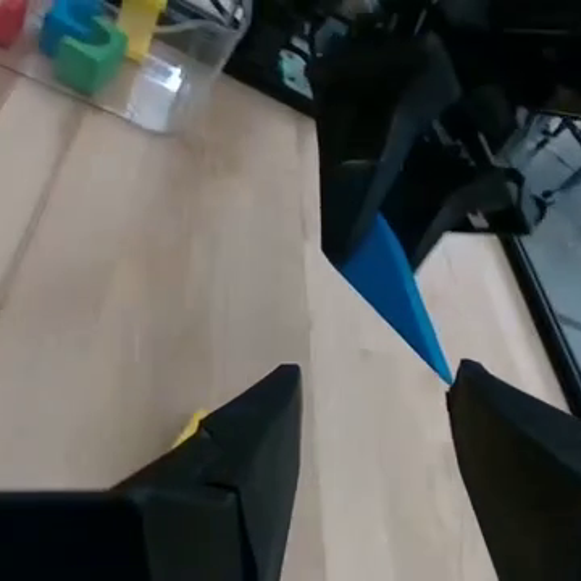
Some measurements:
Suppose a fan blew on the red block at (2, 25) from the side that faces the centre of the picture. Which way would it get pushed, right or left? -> left
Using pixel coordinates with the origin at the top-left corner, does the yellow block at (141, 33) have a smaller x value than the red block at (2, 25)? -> no
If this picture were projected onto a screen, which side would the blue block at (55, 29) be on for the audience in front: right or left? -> left
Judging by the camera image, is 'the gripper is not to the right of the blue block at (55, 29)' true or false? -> false
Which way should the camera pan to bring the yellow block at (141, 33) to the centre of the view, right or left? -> left
